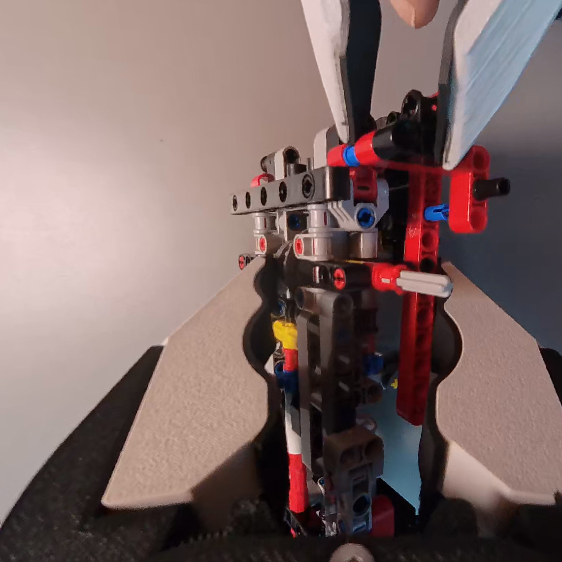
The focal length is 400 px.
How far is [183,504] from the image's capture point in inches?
2.51

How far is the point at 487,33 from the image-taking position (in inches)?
2.59

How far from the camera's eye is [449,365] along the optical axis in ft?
0.303

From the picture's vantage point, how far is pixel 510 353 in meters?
0.081

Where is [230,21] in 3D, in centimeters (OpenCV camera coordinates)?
(-1.9, -11.7, 19.3)

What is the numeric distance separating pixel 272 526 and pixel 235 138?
0.176 m

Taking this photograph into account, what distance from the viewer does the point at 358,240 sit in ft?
0.360

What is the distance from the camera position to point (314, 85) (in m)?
0.188

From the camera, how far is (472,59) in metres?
0.069

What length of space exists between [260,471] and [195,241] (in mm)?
153

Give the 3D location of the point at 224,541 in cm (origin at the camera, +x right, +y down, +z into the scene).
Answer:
(-0.7, 3.5, 5.4)

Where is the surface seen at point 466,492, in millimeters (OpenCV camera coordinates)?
(32, 37, 62)

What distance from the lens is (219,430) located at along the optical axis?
75 millimetres

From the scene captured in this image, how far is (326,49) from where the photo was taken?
0.086m
